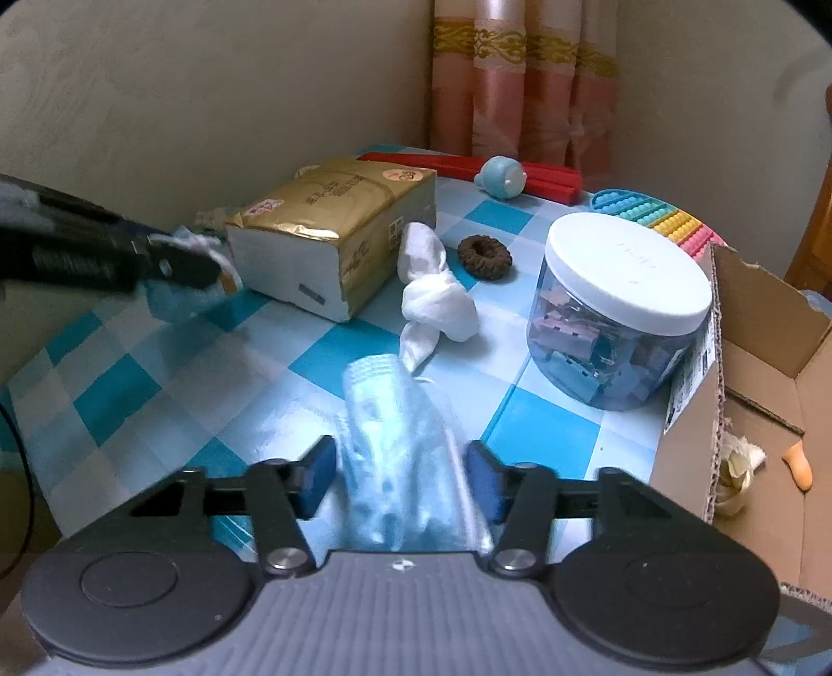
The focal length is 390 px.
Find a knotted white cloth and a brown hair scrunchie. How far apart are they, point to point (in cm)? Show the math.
Knotted white cloth: at (434, 297), depth: about 20.0 cm
Brown hair scrunchie: at (485, 251), depth: about 28.1 cm
Gap in the image plane: about 6.6 cm
Depth gap = 28.1 - 20.0 = 8.1 cm
Straight-line distance = sqrt(gap in the image plane^2 + depth gap^2) = sqrt(6.6^2 + 8.1^2) = 10.4 cm
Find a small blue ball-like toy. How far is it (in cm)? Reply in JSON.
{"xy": [502, 177], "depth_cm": 34.6}
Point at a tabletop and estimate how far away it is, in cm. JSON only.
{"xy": [172, 364], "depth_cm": 20.8}
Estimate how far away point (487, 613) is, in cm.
4.8
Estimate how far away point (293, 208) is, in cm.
21.9
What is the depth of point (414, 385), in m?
0.159
